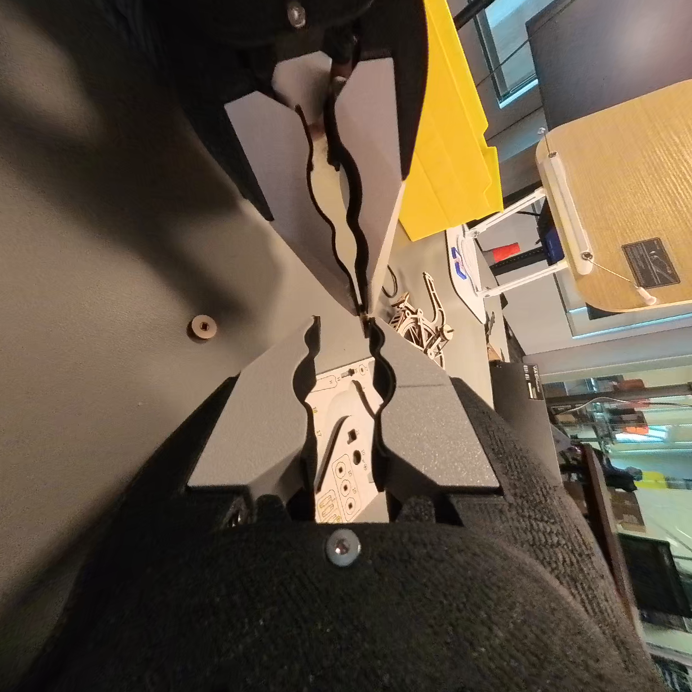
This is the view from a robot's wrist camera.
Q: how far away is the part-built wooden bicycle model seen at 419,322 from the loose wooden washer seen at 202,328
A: 200 mm
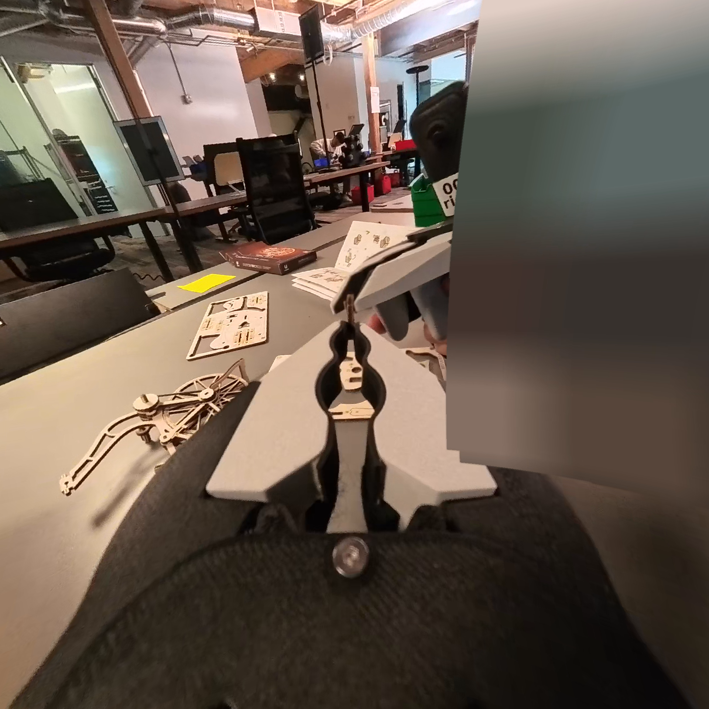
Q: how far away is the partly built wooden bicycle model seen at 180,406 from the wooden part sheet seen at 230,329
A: 159 mm
